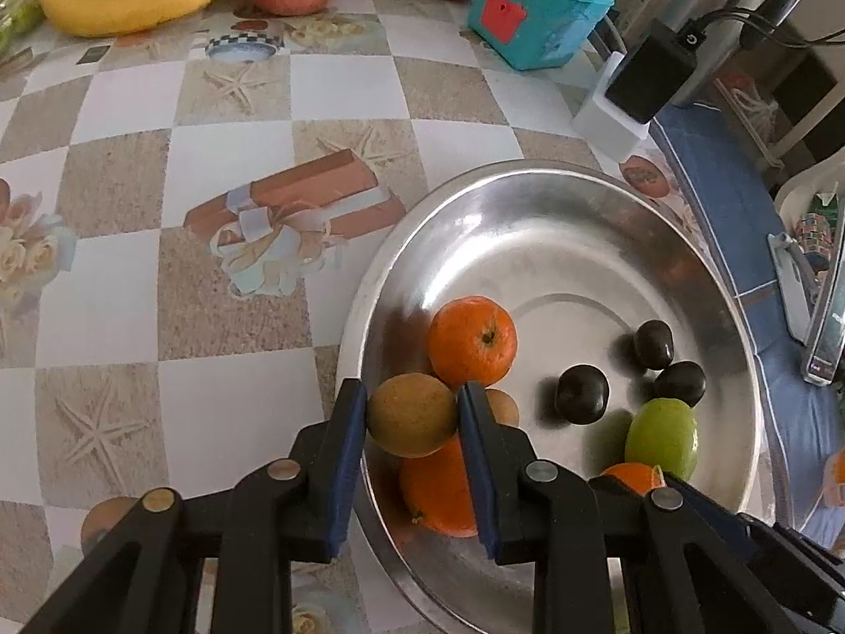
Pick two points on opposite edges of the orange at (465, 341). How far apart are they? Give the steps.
True size ≈ 3.5 cm
Edge pixels: (427, 343), (517, 339)
Apparent size = √((517 − 427)² + (343 − 339)²) = 90 px
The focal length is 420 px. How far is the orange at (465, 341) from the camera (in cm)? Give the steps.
Depth = focal length × true size / apparent size = 420 × 3.5 / 90 = 16.3 cm
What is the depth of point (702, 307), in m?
0.203
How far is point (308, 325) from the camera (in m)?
0.168
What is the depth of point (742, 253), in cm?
27.0
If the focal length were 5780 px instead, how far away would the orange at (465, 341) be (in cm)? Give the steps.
Depth = focal length × true size / apparent size = 5780 × 3.5 / 90 = 224.8 cm
